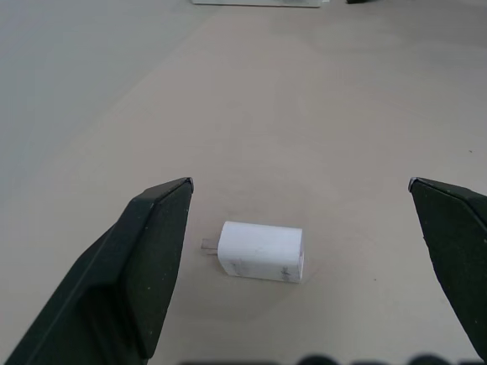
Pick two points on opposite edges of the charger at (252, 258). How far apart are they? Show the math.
Physical size ≈ 3.1 cm
Endpoints: (250, 278), (256, 224)
Size in the image = √((256 - 250)² + (278 - 224)²) = 54 px
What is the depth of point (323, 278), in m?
0.187
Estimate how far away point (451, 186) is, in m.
0.087
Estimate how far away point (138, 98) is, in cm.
31.3
